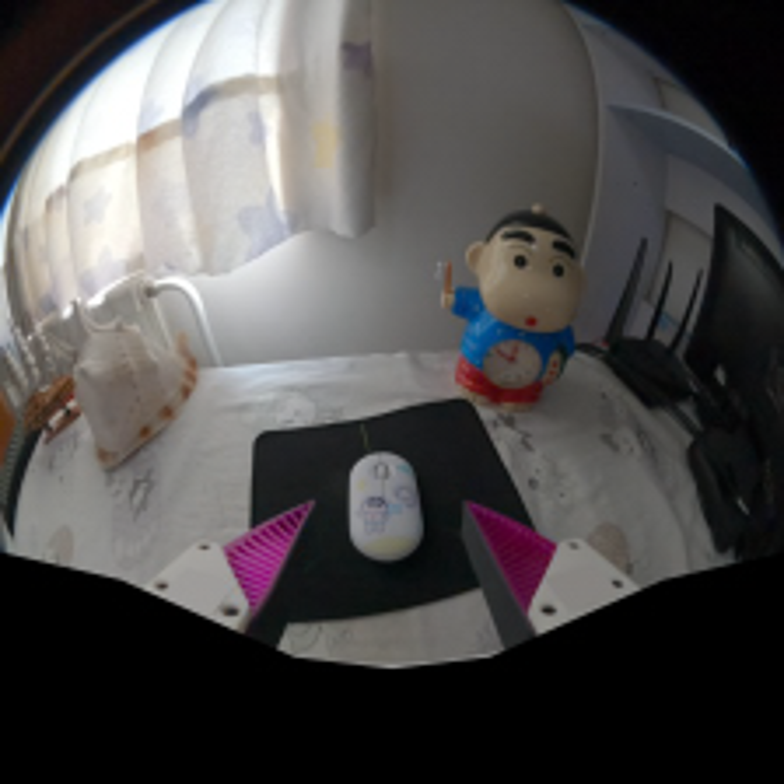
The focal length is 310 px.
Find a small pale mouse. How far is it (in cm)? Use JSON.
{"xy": [386, 516], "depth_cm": 22.9}
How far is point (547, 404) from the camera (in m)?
0.360
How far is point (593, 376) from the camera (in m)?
0.410
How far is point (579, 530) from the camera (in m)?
0.235
